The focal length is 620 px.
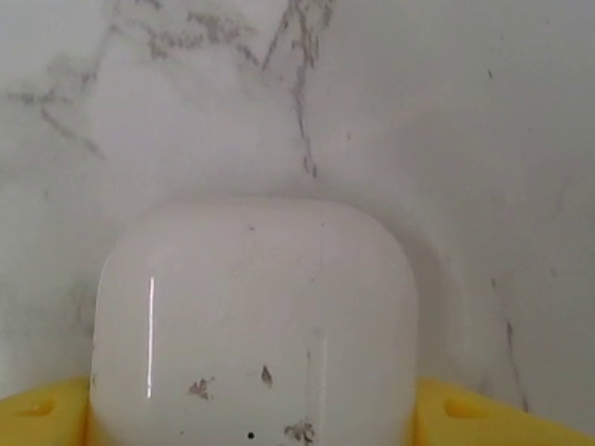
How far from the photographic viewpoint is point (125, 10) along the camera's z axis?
0.10 metres

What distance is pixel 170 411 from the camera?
0.08 meters

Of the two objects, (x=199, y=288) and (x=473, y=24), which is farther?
(x=473, y=24)

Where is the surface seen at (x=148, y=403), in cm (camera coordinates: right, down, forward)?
(-1.9, 2.3, 7.8)

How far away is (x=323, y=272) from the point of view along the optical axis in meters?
0.08

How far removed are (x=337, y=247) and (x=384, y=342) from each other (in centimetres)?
1.4

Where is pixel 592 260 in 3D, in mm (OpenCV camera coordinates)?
(51, 6, 112)

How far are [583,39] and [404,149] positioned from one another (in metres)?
0.04

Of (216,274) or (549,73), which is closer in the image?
(216,274)

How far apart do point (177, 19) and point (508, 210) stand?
0.220 ft

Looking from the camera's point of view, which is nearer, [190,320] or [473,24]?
[190,320]

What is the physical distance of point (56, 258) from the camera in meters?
0.10

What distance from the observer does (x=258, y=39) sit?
10.6 cm

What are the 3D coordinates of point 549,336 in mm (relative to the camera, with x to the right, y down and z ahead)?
(42, 19, 110)

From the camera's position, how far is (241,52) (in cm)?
10.6

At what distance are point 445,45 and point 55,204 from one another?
0.243 ft

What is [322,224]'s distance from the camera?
0.09 m

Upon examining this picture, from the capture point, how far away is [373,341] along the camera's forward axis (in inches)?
3.24

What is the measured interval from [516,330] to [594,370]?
0.01 metres

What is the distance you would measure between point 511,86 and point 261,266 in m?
0.06

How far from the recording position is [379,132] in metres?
0.11
